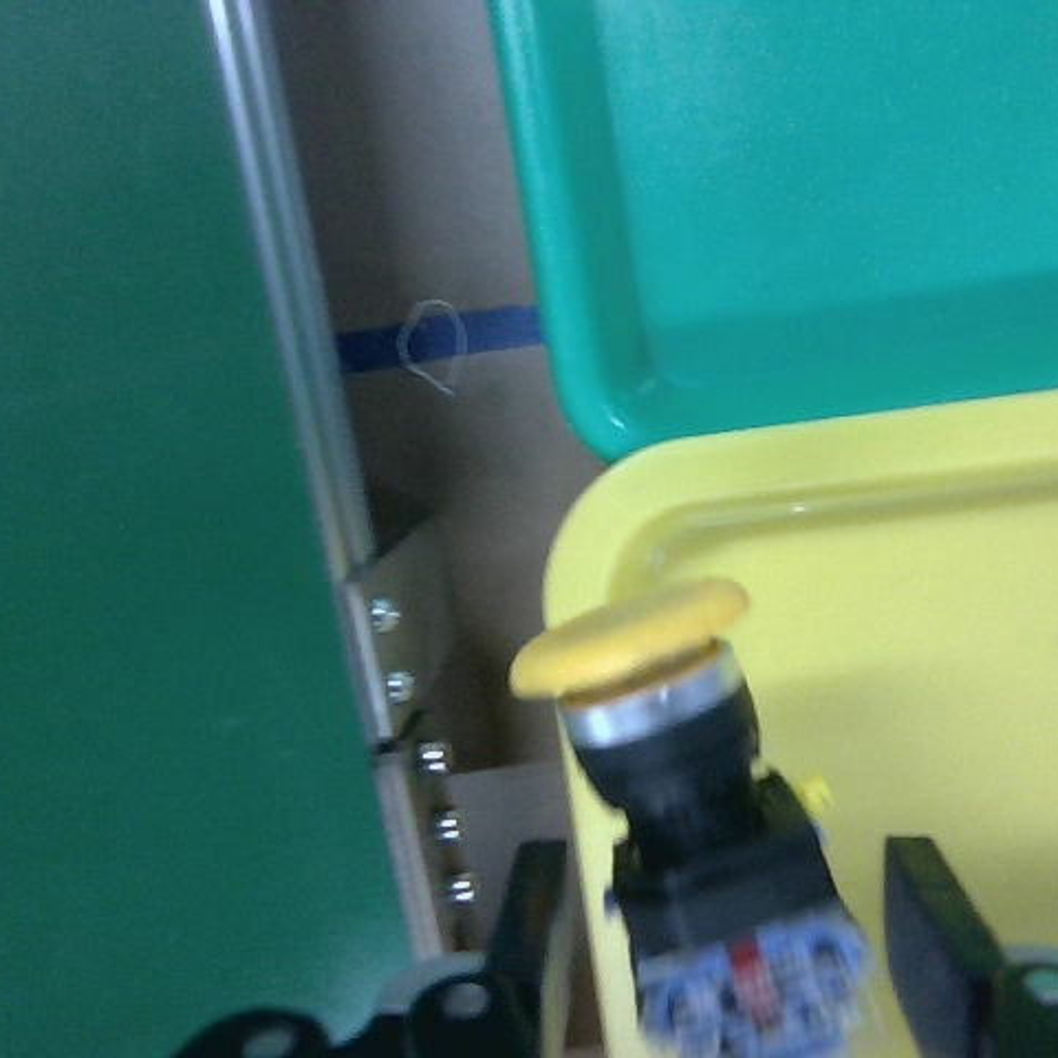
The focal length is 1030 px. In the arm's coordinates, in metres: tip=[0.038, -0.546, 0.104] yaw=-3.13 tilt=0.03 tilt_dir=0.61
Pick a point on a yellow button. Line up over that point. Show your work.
Yellow button: pixel (624, 640)
Going straight down, the gripper lands at: (725, 898)
Error right in the picture ≈ -0.015 m
Error up in the picture ≈ 0.042 m
Picture right, in the arm's axes = (cos(yaw), sin(yaw)) = (cos(-3.13), sin(-3.13)) = (-1.000, -0.012)
Picture up, in the arm's axes = (-sin(yaw), cos(yaw)) = (0.012, -1.000)
Move = error right × picture right + error up × picture up = -0.015 × (-1.000, -0.012) + 0.042 × (0.012, -1.000) = (0.016, -0.042) m
Goal = tip + move = (0.038, -0.546) + (0.016, -0.042) = (0.054, -0.588) m
Length of the move = √(0.016² + (-0.042)²) = 0.045 m
Lined up already (within 0.02 m)? 0.045 ≥ 0.02, so no
